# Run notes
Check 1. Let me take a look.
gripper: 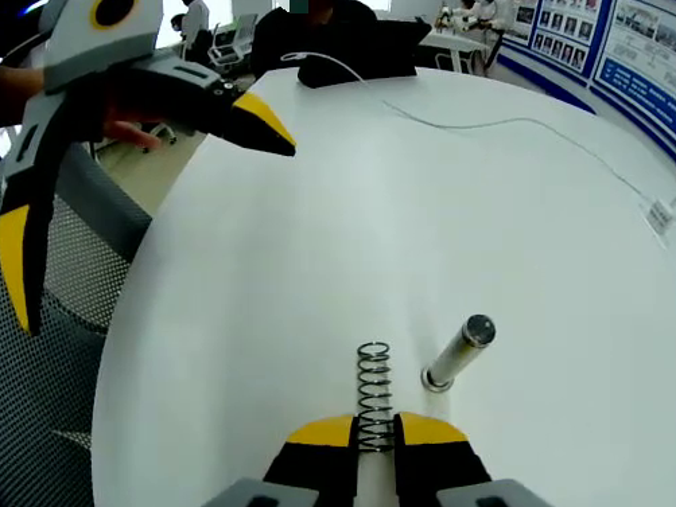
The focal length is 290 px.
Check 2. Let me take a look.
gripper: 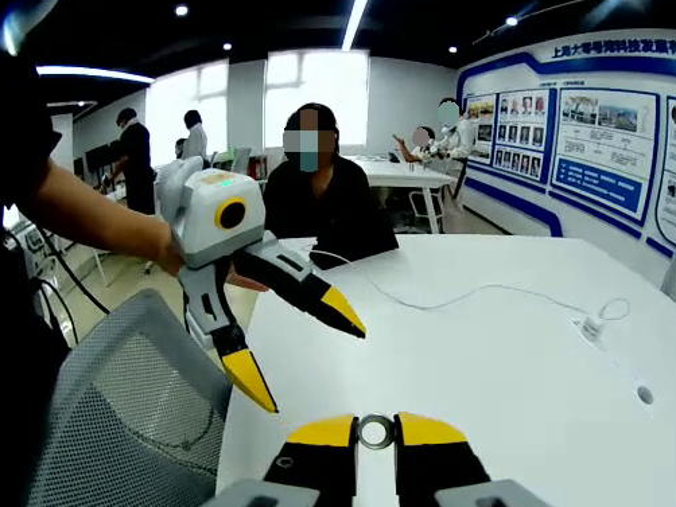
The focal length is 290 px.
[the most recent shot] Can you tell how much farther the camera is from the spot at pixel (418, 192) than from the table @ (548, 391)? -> 207.5 cm
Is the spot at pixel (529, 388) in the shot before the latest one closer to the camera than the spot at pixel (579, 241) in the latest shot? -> yes
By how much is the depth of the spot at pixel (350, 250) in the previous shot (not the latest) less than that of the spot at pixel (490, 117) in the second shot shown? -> 299.0 cm
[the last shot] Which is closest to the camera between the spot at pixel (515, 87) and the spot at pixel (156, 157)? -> the spot at pixel (515, 87)
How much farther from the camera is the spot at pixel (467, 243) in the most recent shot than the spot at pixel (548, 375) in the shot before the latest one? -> 64.4 cm
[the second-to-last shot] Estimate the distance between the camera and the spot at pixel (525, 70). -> 239.3 cm
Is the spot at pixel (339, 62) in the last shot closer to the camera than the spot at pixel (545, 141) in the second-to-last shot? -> no
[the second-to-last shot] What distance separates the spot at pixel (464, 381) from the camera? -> 12.1 cm
